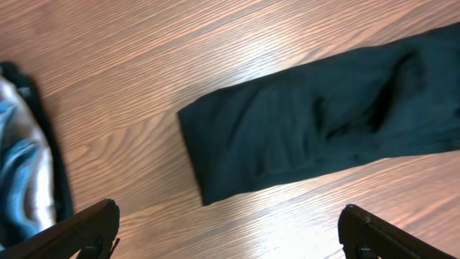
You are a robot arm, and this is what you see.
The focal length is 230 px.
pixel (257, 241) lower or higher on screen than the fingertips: lower
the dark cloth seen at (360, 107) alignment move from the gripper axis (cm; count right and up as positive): 19.0, -4.8
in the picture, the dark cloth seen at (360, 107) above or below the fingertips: above
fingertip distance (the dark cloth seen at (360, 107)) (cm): 31.6
